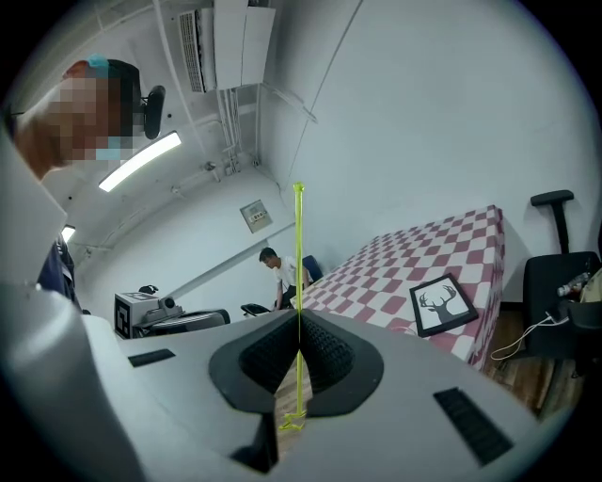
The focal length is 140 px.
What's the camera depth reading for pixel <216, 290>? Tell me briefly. Roughly 2.42 m from the viewpoint.
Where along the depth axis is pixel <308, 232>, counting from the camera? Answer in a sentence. I'd say 2.84 m.
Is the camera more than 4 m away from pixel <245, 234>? No.
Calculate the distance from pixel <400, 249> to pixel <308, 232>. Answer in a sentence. I'd say 2.15 m.
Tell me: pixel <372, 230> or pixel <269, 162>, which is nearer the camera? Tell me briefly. Pixel <372, 230>, I think.
